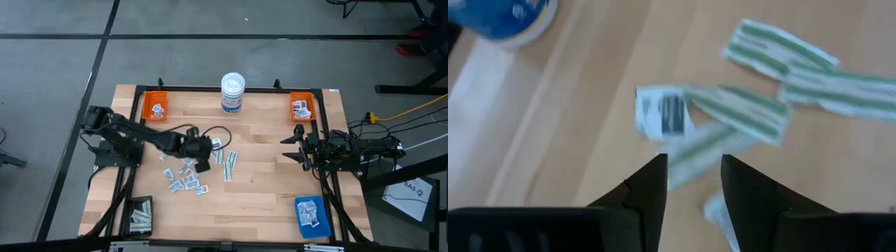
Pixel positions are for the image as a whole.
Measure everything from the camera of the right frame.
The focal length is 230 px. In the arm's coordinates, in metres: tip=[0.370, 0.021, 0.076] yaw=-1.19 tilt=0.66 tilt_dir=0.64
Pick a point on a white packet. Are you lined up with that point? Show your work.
White packet: pixel (663, 111)
Where the gripper would land if lowered straight down: (706, 178)
Gap right in the image: about -0.035 m
Gap up in the image: about 0.058 m
Image right, in the arm's axes = (cos(yaw), sin(yaw)) = (cos(-1.19), sin(-1.19)) = (0.372, -0.928)
Image up, in the arm's axes = (-sin(yaw), cos(yaw)) = (0.928, 0.372)
Move = gap right * image right + gap up * image up = -0.035 * (0.372, -0.928) + 0.058 * (0.928, 0.372) = (0.041, 0.054) m
New position = tip + move = (0.370, 0.021) + (0.041, 0.054) = (0.411, 0.075) m
Length of the move = sqrt(0.041^2 + 0.054^2) = 0.068 m
Lined up (within 0.02 m)? 0.068 >= 0.02, so no
